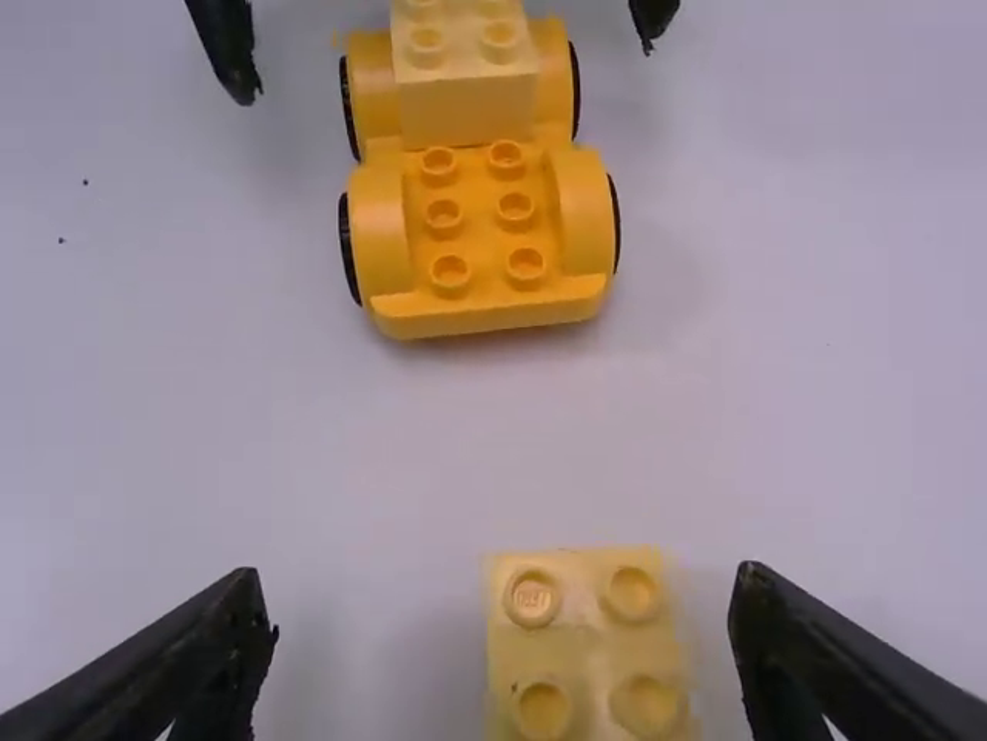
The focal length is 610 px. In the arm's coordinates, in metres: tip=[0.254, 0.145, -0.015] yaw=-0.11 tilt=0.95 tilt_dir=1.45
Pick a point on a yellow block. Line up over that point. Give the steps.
Yellow block: pixel (478, 238)
Where the gripper would land: (499, 601)
Gap right in the picture ≈ -0.004 m
Gap up in the picture ≈ 0.076 m
Picture right, in the arm's axes = (cos(yaw), sin(yaw)) = (cos(-0.11), sin(-0.11)) = (0.994, -0.110)
Picture up, in the arm's axes = (-sin(yaw), cos(yaw)) = (0.110, 0.994)
Move = gap right * picture right + gap up * picture up = -0.004 * (0.994, -0.110) + 0.076 * (0.110, 0.994) = (0.004, 0.076) m
Goal = tip + move = (0.254, 0.145) + (0.004, 0.076) = (0.258, 0.221) m
Distance to move = sqrt(0.004^2 + 0.076^2) = 0.076 m
Lined up to begin with (within 0.02 m)? 0.076 >= 0.02, so no
